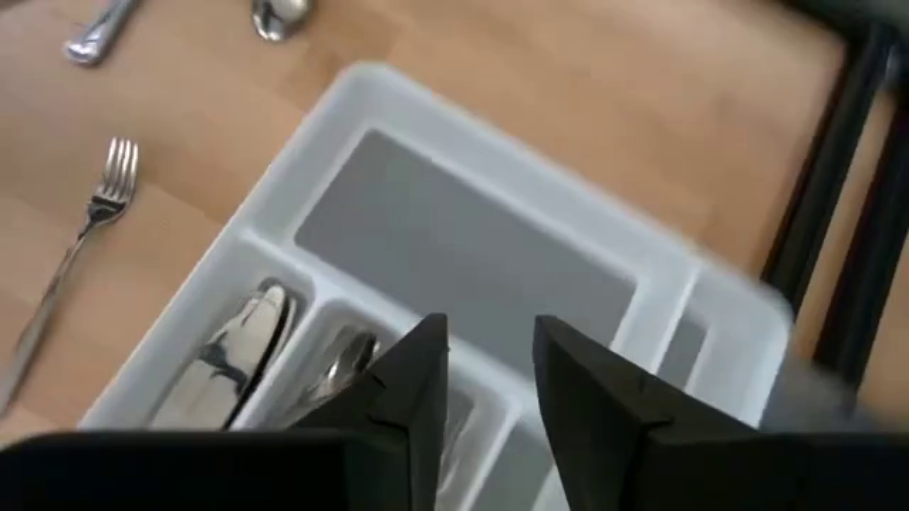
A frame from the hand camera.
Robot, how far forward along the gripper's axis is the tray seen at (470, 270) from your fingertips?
~18.1 cm

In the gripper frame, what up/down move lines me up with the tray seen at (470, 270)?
down: 5.9 cm

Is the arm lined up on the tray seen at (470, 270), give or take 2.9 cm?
no

